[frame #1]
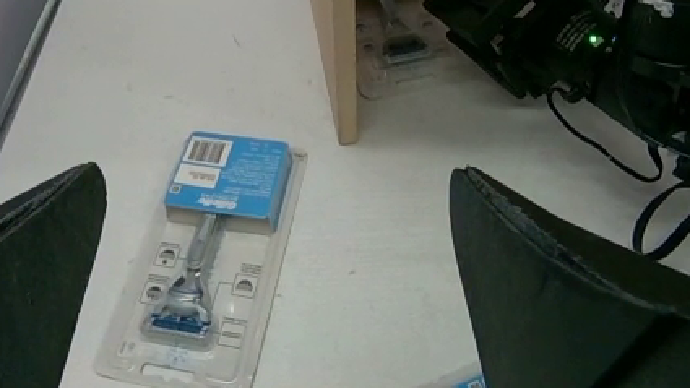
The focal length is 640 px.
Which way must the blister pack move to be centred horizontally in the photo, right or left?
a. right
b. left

a

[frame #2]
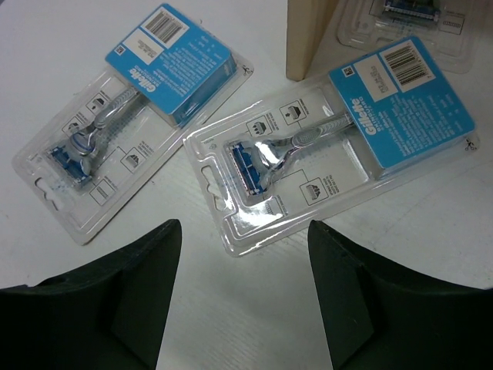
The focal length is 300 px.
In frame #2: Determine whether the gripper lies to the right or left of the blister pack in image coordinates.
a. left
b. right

a

